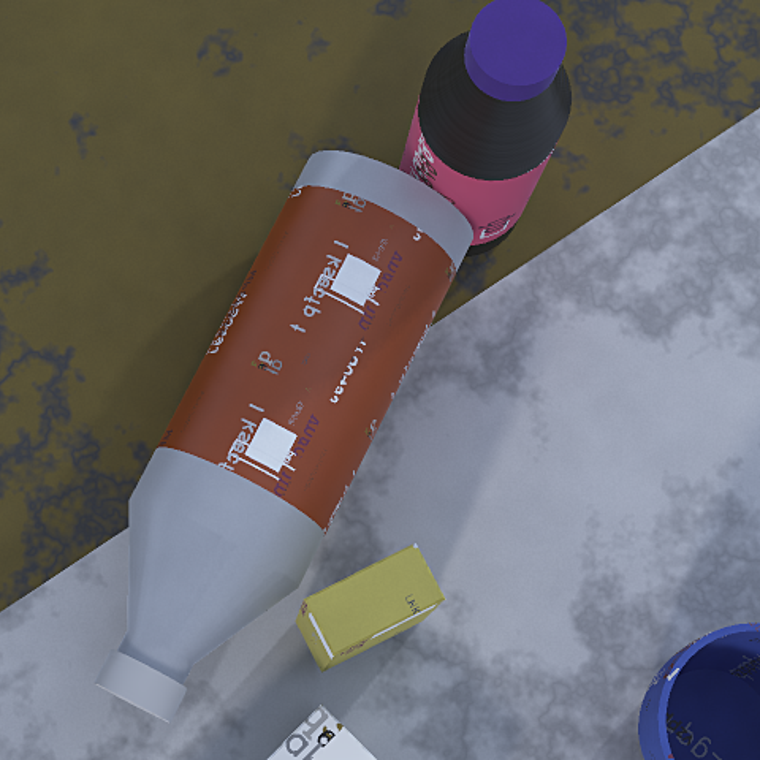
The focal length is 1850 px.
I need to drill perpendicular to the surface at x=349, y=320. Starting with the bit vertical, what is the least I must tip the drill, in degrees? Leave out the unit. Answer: 15
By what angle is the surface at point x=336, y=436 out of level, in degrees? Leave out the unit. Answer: 42
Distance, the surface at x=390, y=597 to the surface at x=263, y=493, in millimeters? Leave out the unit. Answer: 55
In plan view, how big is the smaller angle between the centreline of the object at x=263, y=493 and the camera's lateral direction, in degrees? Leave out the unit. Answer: 64
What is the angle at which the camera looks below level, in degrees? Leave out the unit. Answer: 76
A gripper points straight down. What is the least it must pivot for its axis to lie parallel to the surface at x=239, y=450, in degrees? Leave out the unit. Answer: 82
